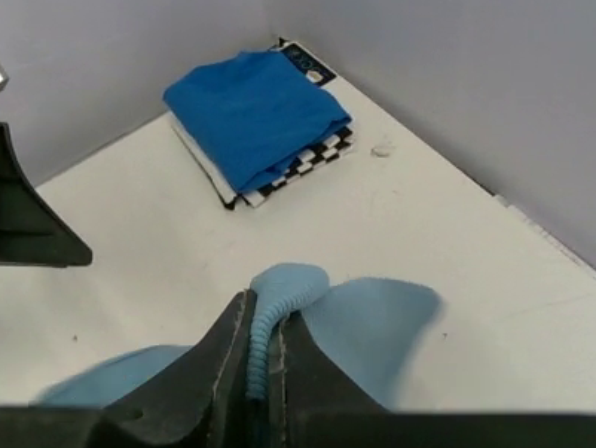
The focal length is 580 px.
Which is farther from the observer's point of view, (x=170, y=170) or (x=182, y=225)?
(x=170, y=170)

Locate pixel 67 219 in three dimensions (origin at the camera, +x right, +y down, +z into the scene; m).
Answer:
(-0.304, -0.006, 0.762)

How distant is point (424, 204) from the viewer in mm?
700

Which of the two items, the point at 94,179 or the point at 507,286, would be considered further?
the point at 94,179

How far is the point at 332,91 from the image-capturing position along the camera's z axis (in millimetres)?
831

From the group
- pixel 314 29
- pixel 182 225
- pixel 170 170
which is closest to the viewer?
pixel 182 225

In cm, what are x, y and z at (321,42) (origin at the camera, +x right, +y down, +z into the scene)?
(3.4, -26.2, 85.2)

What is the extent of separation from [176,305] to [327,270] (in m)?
0.178

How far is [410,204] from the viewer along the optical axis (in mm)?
702

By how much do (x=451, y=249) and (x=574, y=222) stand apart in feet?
0.428

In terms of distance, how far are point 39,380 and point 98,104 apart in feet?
1.361

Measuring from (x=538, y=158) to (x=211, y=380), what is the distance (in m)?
0.592

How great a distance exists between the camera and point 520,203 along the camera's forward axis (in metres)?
0.675

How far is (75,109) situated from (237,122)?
0.876 ft

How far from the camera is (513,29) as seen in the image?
0.544 meters

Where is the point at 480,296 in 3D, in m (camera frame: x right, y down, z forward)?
(0.195, 0.078, 0.621)

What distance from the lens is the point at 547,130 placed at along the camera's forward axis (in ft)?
1.897

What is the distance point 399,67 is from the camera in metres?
0.731

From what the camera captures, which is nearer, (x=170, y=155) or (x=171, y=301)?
(x=171, y=301)

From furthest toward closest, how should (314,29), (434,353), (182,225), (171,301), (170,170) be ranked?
(314,29) → (170,170) → (182,225) → (171,301) → (434,353)

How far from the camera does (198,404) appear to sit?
3.03 inches

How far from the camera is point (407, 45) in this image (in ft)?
2.264

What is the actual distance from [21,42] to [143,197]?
246 mm
